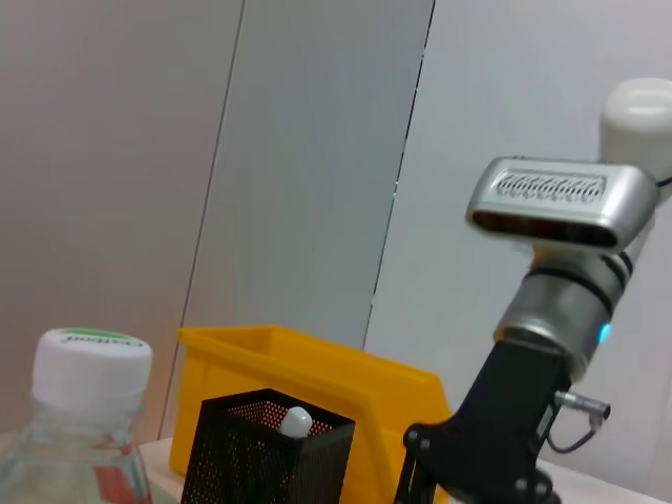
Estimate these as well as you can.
Camera distance of point (21, 19)? [metres]
Answer: 0.427
Camera distance of point (399, 377)? [metres]
Answer: 0.574
Camera distance of point (202, 39)? [metres]
Answer: 0.568
Camera distance of point (174, 153)? [metres]
Answer: 0.564
Camera distance of point (548, 457)? [metres]
Answer: 0.847
Camera distance of point (120, 61)? [metres]
Answer: 0.499
